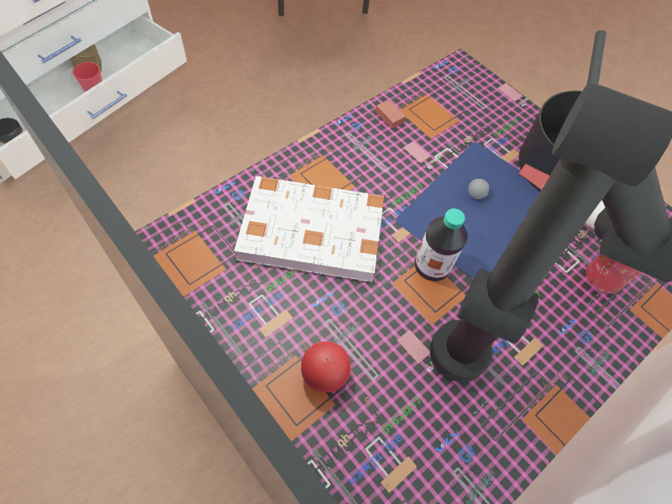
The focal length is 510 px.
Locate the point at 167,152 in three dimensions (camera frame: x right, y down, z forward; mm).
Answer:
(-608, -359, 1856)

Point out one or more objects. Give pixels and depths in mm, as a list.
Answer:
- bottle (441, 246): 825 mm
- book (311, 228): 921 mm
- block (390, 113): 1098 mm
- ball (478, 188): 988 mm

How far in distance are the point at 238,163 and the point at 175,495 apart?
1086 mm

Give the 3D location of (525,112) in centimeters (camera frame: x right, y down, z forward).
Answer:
(42.5, -31.4, 115.4)

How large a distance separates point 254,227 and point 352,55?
151.4 centimetres

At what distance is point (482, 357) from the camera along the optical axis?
2.681ft

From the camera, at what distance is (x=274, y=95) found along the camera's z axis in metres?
2.035

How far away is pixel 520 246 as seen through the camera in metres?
0.586

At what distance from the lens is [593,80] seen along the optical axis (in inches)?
40.93

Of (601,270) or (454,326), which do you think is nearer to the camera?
(454,326)

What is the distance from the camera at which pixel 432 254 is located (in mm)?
853

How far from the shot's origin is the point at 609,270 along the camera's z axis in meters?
0.880

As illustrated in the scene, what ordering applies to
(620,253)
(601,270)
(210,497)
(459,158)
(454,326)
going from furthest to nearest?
(210,497)
(459,158)
(601,270)
(454,326)
(620,253)

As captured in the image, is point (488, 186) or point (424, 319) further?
point (488, 186)

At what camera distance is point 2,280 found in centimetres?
156.5

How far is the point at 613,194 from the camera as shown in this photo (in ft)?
1.724

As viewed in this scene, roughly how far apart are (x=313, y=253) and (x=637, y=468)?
0.584 m

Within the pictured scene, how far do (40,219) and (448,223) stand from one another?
1.442 metres
